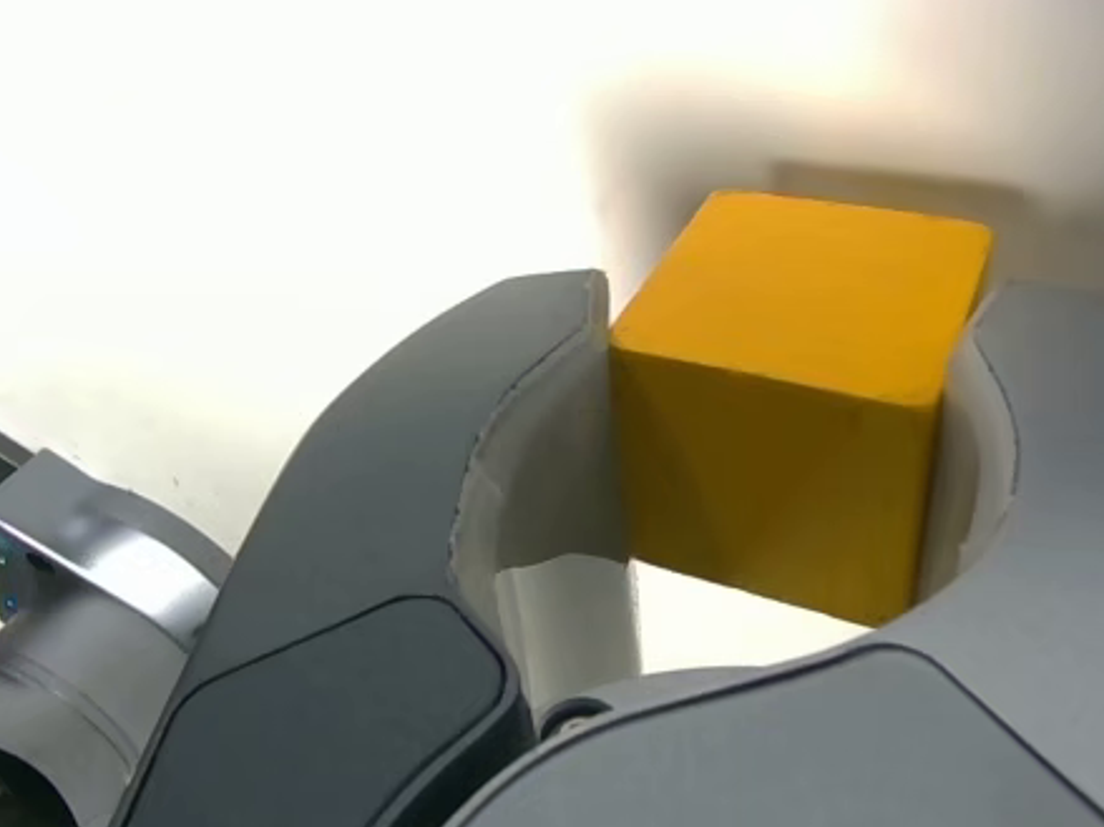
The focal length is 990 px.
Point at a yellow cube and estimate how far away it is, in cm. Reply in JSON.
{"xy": [798, 400], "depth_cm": 10.2}
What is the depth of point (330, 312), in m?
0.229
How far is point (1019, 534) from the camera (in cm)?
6.9
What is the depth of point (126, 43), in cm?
20.2
